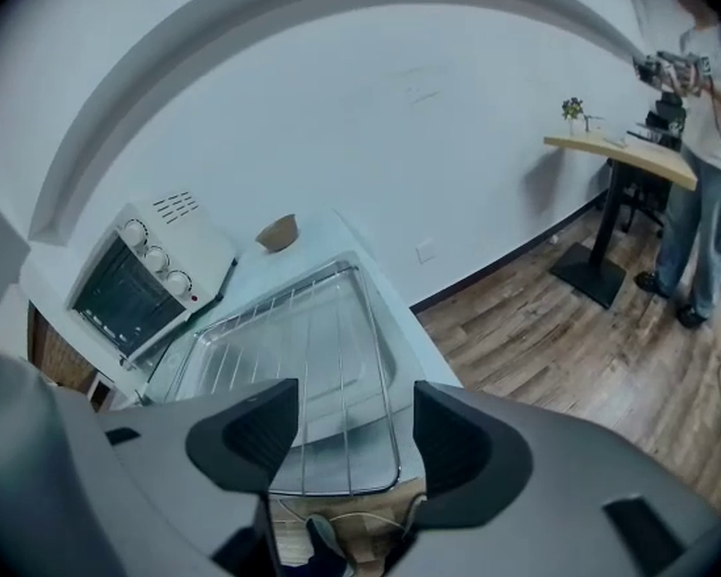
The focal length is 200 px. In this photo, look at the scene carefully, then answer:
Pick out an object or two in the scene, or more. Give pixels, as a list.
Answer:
- person (715, 149)
- desk (623, 154)

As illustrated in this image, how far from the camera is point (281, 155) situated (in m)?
0.524

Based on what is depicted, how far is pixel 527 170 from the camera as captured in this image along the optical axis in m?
0.719

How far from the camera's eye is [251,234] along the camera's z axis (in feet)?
2.077

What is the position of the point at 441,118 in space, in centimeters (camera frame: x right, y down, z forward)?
(29.5, -60.6, 54.9)

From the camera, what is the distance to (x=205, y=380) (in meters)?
0.224

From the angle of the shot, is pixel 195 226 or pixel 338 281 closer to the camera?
pixel 338 281

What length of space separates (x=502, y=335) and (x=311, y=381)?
3.176 feet

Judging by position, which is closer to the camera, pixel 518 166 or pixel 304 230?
pixel 304 230

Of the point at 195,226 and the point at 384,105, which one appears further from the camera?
the point at 384,105

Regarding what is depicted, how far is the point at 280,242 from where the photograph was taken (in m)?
0.438

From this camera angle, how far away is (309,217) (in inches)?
22.01

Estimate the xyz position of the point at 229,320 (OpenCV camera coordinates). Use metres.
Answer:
(-0.208, 0.051, 0.279)

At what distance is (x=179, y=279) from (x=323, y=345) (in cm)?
33.2

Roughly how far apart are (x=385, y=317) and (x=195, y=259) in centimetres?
41.4

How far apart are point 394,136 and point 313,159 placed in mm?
286

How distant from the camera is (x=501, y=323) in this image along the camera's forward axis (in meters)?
0.850

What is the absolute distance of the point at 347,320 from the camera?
0.212 metres
